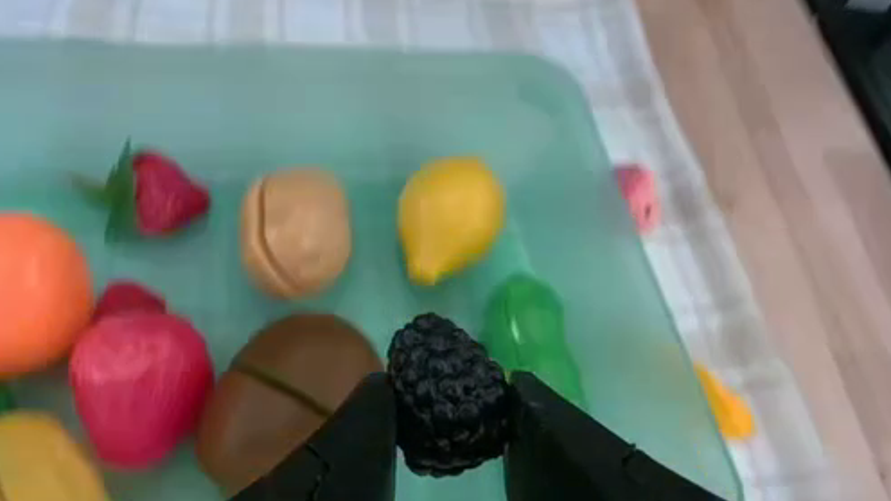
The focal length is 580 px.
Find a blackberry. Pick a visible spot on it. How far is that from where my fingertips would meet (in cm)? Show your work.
Where the fingertips would meet: at (451, 400), depth ≈ 11.0 cm
Blackberry: at (448, 395), depth ≈ 9.7 cm
Ahead = object depth - fingertip depth = 9.7 - 11.0 = -1.3 cm
Right of the fingertips ≈ -0.2 cm
Down from the fingertips ≈ -0.3 cm
Total distance = sqrt(ahead^2 + right^2 + down^2) = sqrt((-1.3)^2 + (-0.2)^2 + (-0.3)^2) = 1.3 cm
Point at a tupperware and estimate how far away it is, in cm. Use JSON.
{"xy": [606, 203], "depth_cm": 20.9}
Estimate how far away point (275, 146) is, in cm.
24.6
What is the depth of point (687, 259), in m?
0.283
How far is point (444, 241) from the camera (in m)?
0.225
